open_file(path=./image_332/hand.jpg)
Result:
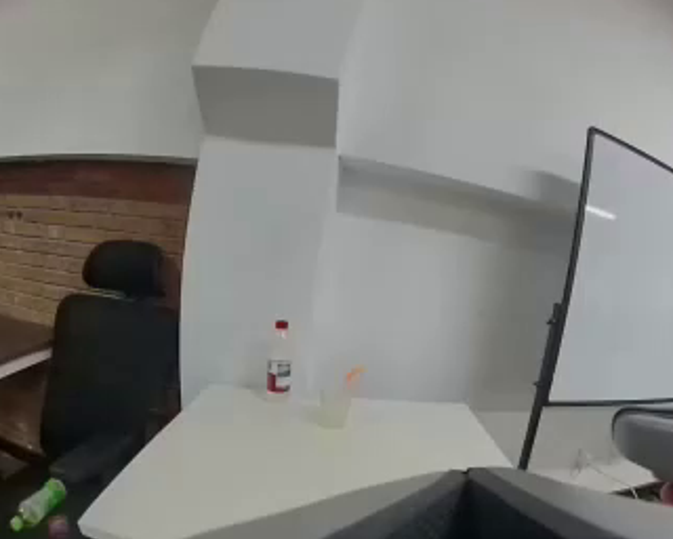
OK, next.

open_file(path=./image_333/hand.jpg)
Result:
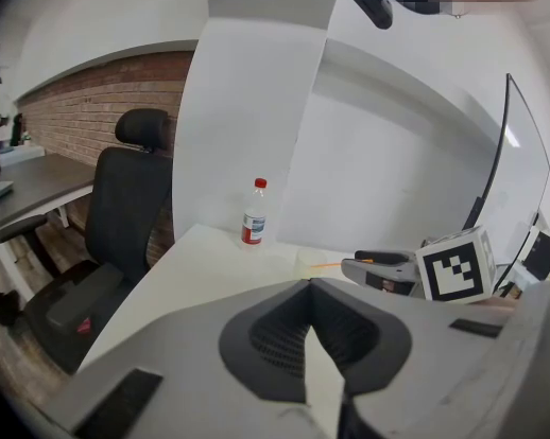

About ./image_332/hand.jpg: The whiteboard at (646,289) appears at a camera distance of 66.9 centimeters.
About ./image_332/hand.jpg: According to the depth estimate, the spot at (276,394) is 80.9 centimeters from the camera.
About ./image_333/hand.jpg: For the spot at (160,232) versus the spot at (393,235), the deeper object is the spot at (160,232).
